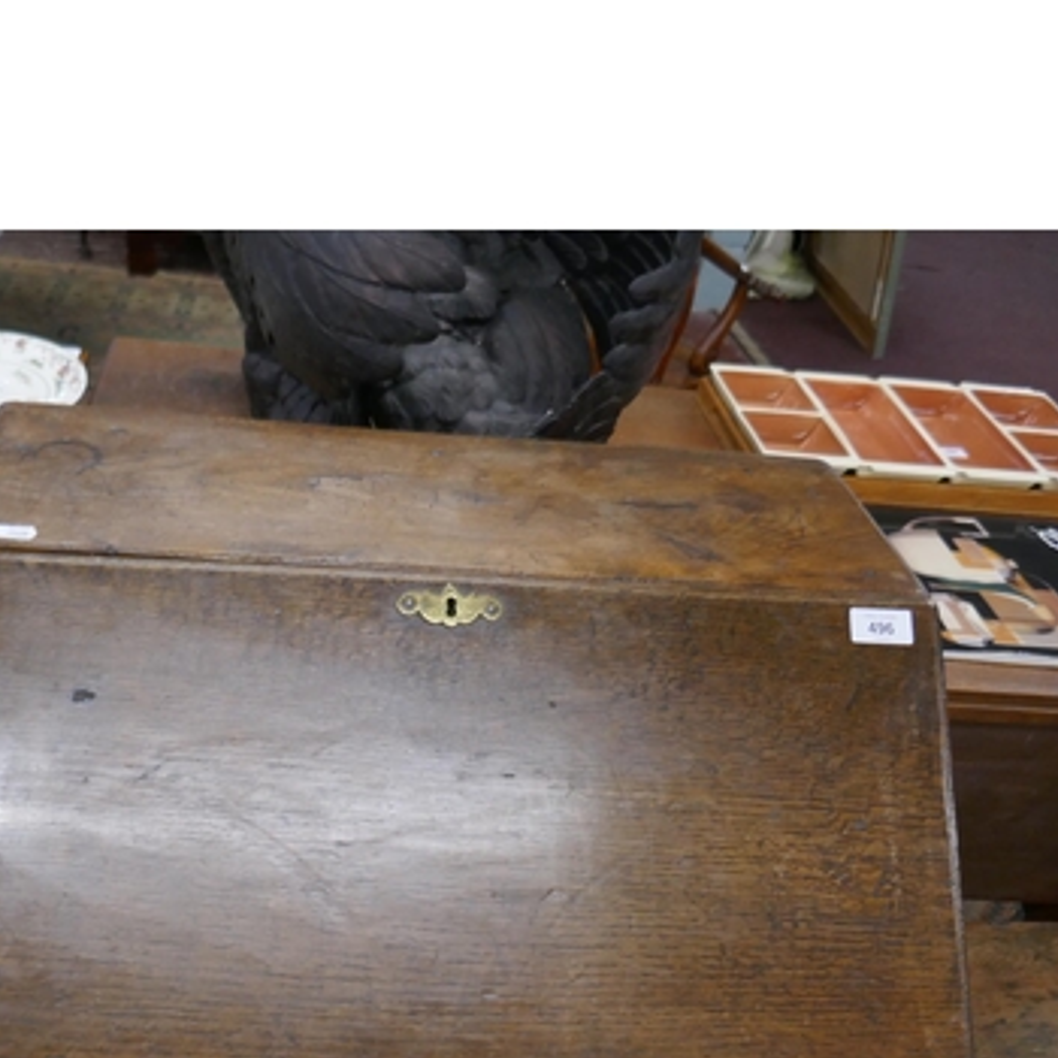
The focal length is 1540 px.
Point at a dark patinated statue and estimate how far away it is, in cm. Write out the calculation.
Pixel: (454, 321)
Opposite edges: (249, 321), (678, 315)
Span in pixels = √((678 − 249)² + (321 − 315)²) = 429 px
Real span ≈ 34.4 cm
Distance from the camera = focal length × real span ÷ span in pixels = 1540 × 34.4 ÷ 429 = 123.5 cm
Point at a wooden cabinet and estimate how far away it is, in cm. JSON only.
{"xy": [415, 823], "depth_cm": 98.8}
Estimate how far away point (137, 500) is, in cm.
107.9
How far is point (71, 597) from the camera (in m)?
1.01
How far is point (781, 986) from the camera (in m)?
0.98
